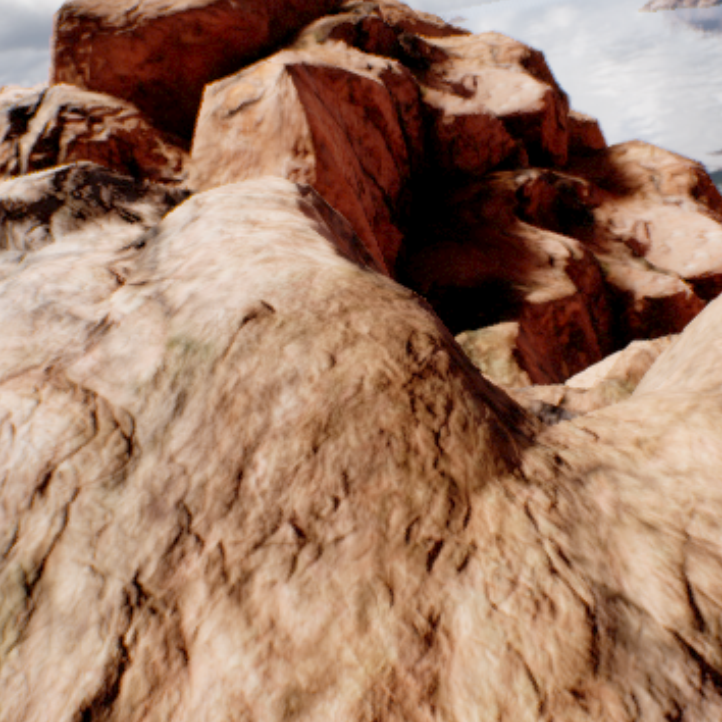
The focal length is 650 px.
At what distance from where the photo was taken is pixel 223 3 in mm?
37684

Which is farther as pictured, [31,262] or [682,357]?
[682,357]

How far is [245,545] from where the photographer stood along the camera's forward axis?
1361 mm

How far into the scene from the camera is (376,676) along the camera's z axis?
1.18 metres

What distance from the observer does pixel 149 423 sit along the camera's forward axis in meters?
1.68

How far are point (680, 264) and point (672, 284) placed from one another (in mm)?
3814

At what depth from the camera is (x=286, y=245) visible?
2.22 m

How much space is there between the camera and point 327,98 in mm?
30870

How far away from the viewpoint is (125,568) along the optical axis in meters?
1.39

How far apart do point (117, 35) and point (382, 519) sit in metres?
41.2

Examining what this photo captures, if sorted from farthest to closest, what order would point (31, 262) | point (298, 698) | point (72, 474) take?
point (31, 262) > point (72, 474) > point (298, 698)

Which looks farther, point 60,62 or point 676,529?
point 60,62

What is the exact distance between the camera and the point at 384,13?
2133 inches

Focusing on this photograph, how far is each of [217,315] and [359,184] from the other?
3056cm

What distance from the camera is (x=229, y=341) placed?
5.74ft

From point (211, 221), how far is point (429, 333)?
119 cm

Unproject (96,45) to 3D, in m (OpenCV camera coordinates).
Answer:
(-14.60, -17.61, 35.79)

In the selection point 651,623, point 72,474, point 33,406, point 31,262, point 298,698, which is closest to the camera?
point 298,698

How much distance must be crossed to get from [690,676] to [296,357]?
3.48ft

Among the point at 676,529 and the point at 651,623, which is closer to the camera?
the point at 651,623

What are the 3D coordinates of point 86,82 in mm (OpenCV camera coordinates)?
(-15478, -15903, 36721)

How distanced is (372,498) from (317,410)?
260 millimetres

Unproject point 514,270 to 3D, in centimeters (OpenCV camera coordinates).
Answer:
(765, -459, 3164)
